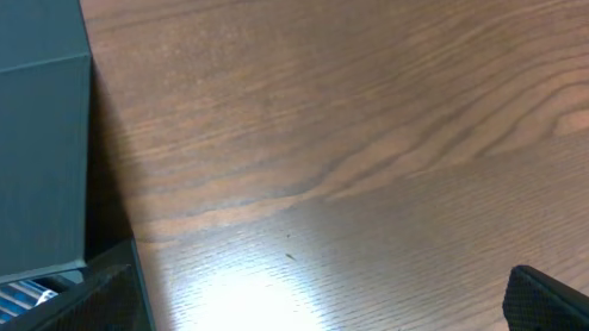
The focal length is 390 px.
Estimate the distance that separates the spot at <529, 263> and the spot at <299, 254>. Use centimetres. A rough figure will do. Number only.

22

Estimate depth: the spot at <299, 254>. Use centimetres. A rough figure will do. Number only.

36

Let me know the depth of the spot at <172, 141>. Use centimetres. A rough figure will do. Number only.

35

Based on this photo, what's the distance between the spot at <261, 169> and the spot at <172, 141>? Use centimetres. A rough figure will do. Number only.

8

Depth of the spot at <464, 253> from the viewer? Use centimetres. A rough figure will do. Number only.

36

Measure how far the spot at <265, 1> and the spot at <464, 253> are from each other. Use centimetres. A rough figure will do. Number only.

29

